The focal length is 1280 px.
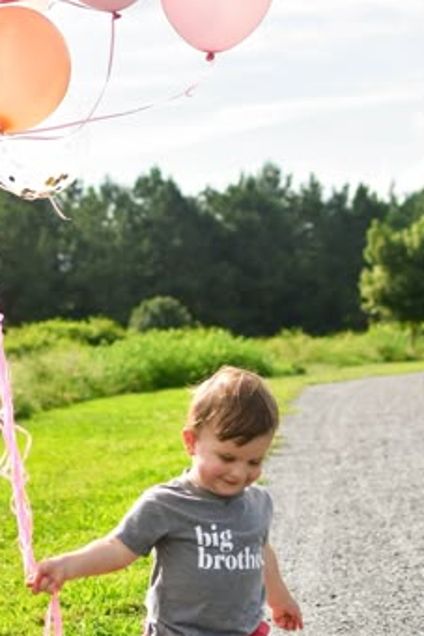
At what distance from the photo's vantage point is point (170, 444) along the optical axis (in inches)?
534

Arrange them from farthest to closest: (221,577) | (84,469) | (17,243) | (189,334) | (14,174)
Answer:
(17,243) → (189,334) → (84,469) → (14,174) → (221,577)

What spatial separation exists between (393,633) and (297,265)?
2329 inches

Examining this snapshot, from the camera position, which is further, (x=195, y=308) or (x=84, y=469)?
(x=195, y=308)

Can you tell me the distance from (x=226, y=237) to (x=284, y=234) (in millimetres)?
3054

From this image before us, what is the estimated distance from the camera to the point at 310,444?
13647 mm

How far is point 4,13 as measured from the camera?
15.3 feet

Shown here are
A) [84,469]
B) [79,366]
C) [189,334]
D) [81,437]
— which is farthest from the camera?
[189,334]

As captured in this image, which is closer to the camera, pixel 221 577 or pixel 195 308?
pixel 221 577

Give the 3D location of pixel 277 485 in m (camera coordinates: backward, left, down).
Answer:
(-10.59, -0.54, 1.39)

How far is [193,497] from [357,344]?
111 feet

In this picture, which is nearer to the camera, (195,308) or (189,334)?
(189,334)

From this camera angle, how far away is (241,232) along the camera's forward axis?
217ft

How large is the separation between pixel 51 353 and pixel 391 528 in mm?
18545

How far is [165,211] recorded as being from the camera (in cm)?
6531

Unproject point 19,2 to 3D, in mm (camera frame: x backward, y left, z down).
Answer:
(-4796, 728, -1195)

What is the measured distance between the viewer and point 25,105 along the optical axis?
471 centimetres

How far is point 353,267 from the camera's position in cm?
6506

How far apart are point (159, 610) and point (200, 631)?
0.42ft

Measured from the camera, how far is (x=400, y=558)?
7501 mm

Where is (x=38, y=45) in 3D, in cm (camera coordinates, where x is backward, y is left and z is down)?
(-470, 64, -101)

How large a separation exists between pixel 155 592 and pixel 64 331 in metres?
31.3

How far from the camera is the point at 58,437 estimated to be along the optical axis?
49.5 ft
